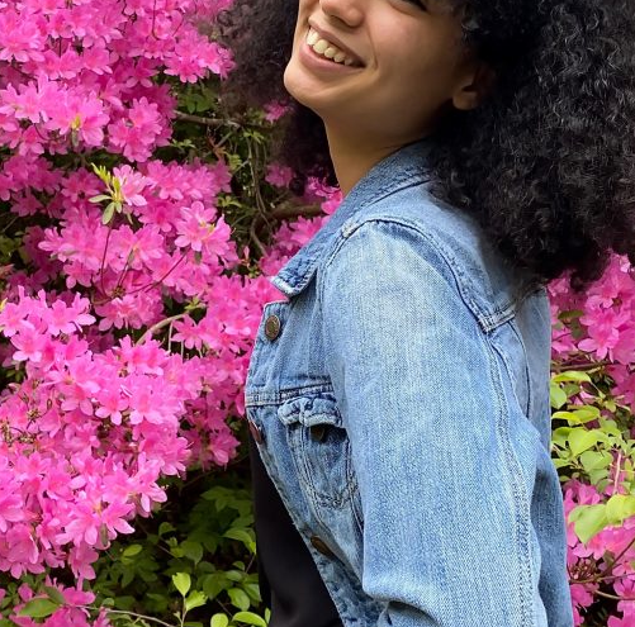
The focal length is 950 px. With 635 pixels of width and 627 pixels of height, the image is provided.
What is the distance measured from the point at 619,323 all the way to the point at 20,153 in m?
1.39

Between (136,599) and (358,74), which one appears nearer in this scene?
(358,74)

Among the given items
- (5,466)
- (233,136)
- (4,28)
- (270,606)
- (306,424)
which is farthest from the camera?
(233,136)

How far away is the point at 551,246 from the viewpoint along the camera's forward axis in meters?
1.03

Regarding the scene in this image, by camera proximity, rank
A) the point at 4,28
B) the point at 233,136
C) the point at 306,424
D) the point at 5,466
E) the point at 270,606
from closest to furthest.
the point at 306,424, the point at 270,606, the point at 5,466, the point at 4,28, the point at 233,136

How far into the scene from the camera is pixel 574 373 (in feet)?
7.30

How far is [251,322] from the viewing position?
6.86ft

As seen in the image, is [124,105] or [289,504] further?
[124,105]

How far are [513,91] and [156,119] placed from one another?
4.39ft

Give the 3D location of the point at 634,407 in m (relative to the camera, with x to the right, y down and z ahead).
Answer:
(0.75, 0.22, 2.43)

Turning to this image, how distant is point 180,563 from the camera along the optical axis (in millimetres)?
2610

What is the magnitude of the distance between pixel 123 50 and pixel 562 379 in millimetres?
1296

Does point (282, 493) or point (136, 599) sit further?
point (136, 599)

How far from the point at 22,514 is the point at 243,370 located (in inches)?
23.8

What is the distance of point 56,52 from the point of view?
209cm

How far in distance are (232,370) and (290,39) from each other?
0.78m

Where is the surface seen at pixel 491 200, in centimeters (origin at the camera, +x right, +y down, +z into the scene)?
(18, -12, 101)

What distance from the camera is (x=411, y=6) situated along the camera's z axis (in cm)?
104

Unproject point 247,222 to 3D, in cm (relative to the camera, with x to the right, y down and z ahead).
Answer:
(-20, -26, 269)

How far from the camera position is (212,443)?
219cm

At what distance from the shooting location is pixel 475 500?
31.2 inches

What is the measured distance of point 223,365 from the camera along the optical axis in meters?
2.08

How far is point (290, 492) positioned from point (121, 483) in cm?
70
